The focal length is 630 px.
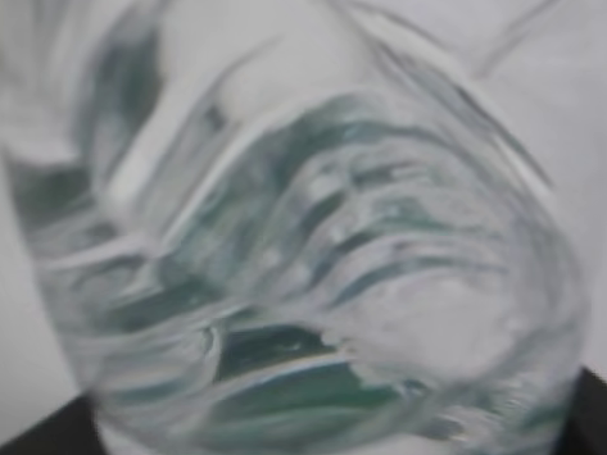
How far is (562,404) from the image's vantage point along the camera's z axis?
7.8 centimetres

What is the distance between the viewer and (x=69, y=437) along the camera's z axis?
0.077 m

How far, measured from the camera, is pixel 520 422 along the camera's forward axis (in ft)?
0.282

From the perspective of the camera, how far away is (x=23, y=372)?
8.84 inches

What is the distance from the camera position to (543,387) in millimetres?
83

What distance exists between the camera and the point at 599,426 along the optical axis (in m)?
0.072

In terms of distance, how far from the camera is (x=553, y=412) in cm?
7.7

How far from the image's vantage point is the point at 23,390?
221 millimetres
